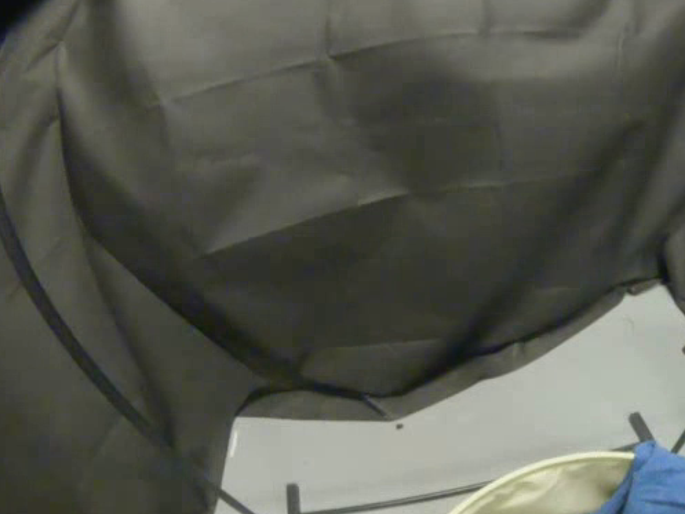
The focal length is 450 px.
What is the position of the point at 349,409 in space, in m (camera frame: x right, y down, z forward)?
(0.000, 0.417, 1.027)

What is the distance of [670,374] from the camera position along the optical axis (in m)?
0.868

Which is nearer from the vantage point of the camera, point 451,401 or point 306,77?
point 306,77

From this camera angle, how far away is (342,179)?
2.867 feet

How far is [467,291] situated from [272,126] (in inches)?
23.59

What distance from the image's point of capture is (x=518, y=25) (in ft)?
2.414

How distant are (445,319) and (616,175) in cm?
56.8

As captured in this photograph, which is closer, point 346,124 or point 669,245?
point 346,124

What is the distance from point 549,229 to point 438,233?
0.849 feet

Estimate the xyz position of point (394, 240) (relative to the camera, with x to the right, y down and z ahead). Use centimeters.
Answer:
(10.8, -3.8, 91.7)

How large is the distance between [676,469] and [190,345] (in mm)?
1015

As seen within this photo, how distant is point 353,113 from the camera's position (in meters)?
0.826

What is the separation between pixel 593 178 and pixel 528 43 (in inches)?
15.28

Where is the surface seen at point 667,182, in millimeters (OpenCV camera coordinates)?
(829, -276, 930)

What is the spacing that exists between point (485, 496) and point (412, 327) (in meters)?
0.647

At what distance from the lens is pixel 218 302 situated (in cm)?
98.5

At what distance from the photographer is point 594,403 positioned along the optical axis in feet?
2.830

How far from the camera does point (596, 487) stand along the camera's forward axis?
0.365 meters

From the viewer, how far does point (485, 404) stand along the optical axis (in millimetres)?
948

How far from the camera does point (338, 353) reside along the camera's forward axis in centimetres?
103.2

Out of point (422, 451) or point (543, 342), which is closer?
point (422, 451)
